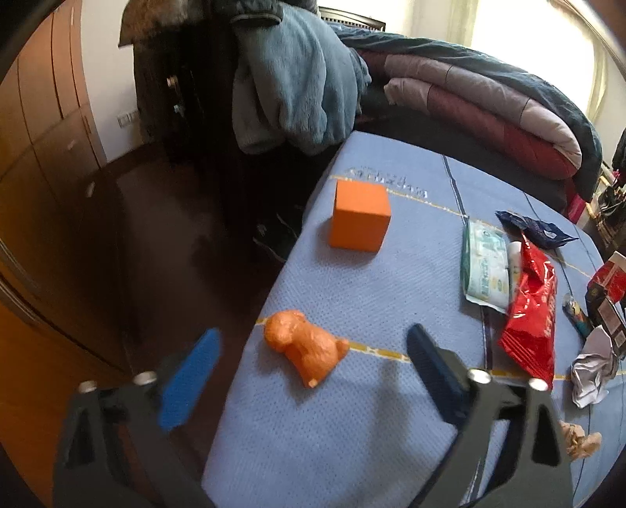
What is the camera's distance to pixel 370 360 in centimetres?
12.2

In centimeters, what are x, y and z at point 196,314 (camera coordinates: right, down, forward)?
(-39.2, 18.3, 72.0)

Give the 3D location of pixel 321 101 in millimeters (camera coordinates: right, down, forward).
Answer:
(13, -285, 366)

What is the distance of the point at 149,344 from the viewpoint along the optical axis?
2.044ft

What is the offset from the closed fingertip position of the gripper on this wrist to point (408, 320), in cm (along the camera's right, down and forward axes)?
(5.9, 0.3, 0.7)

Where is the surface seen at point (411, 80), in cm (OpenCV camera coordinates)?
(26.1, -48.1, 47.3)

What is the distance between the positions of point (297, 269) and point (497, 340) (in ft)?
0.501

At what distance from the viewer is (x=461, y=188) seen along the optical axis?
0.811 feet

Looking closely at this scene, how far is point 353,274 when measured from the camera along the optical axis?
15.8cm

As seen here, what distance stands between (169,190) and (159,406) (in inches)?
54.16

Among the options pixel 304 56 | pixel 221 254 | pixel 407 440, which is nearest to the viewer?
pixel 407 440

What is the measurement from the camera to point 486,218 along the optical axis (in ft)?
0.703

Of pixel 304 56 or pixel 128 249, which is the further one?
pixel 128 249

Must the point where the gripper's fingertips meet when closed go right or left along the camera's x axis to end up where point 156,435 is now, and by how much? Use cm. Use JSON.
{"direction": "left", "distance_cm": 4.1}

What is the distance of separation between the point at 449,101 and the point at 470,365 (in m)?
0.596

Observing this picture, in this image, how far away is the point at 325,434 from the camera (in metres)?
0.096

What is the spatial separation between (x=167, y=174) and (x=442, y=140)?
4.747 ft

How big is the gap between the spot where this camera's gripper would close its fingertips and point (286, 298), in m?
0.025

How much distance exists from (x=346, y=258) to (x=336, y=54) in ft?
1.594

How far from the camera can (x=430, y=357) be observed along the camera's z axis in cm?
8.0

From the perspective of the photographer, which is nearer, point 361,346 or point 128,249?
point 361,346

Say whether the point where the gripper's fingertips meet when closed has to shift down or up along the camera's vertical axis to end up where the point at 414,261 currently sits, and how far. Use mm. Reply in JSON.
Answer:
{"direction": "up", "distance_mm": 34}

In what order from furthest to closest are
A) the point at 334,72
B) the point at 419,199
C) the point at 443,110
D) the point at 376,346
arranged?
the point at 443,110
the point at 334,72
the point at 419,199
the point at 376,346

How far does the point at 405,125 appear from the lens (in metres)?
0.557

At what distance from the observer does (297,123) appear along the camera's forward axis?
36.5 cm

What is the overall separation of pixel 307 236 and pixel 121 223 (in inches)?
50.96

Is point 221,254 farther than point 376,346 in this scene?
Yes
